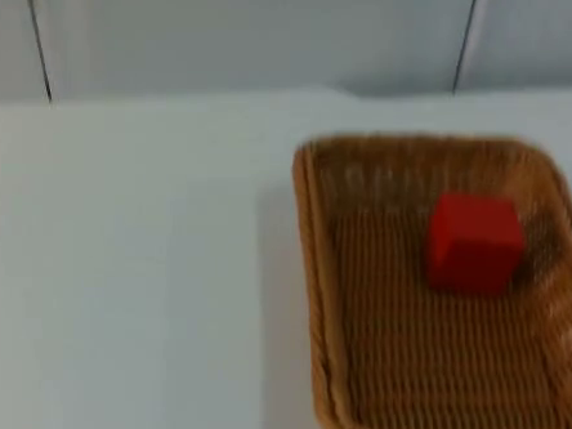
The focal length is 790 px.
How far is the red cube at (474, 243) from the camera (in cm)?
51.8
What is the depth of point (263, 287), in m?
0.579
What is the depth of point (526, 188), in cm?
59.6
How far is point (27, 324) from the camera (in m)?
0.552
